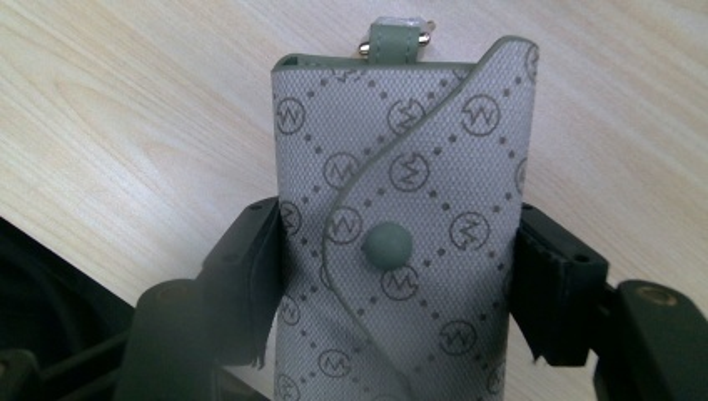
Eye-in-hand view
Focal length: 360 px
From the viewpoint of this photo, the point at (x=645, y=89) is 132 mm away.
Of the grey patterned key pouch near (x=401, y=208) and the point at (x=516, y=30), the camera is farther from the point at (x=516, y=30).
Along the camera's viewing axis, the point at (x=257, y=32) is 137 mm out.
Between the point at (x=433, y=82) and the point at (x=34, y=164), the greater distance from the camera belongs to the point at (x=34, y=164).
The camera is separated from the point at (x=323, y=162) by 75 mm.
